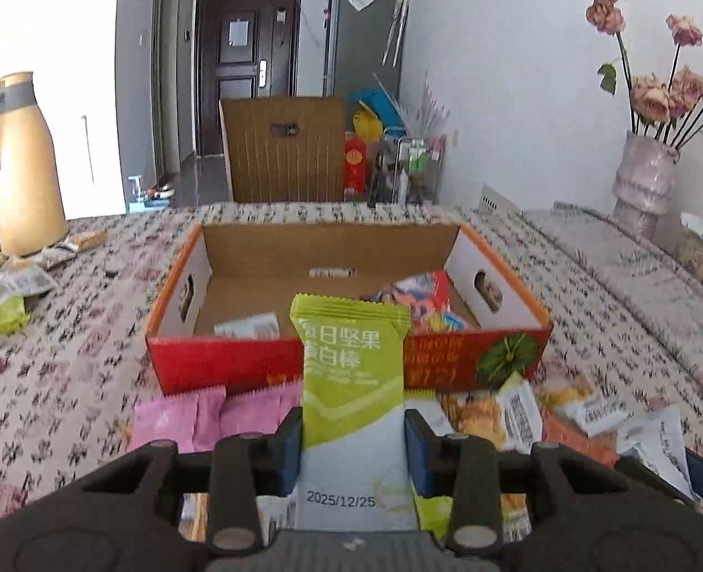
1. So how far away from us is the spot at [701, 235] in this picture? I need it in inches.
Around 20.6 in.
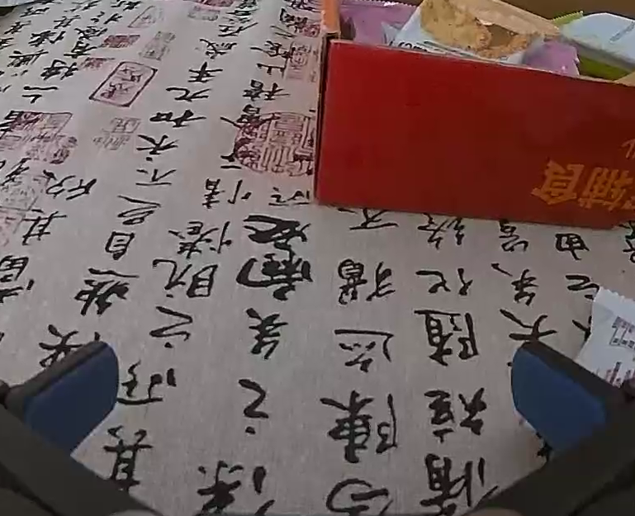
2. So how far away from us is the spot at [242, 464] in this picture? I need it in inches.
Around 6.2 in.
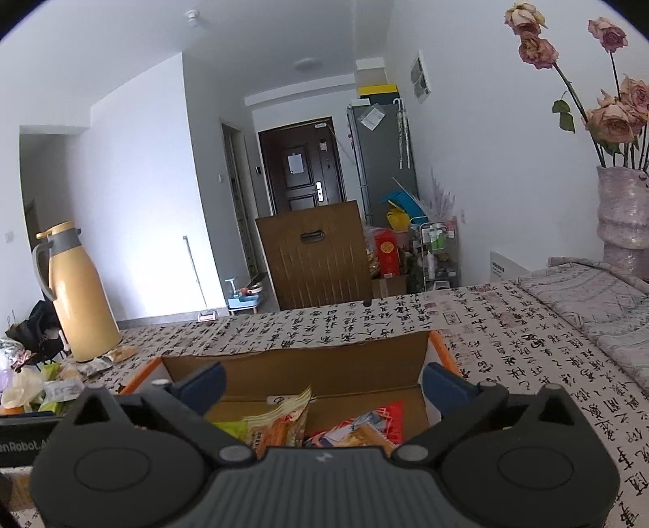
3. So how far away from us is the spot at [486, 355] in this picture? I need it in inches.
Around 13.3 in.
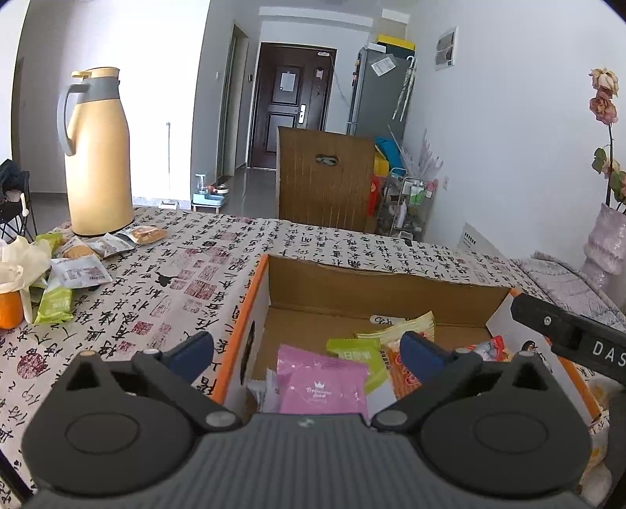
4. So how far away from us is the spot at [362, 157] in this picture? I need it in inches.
Around 42.6 in.
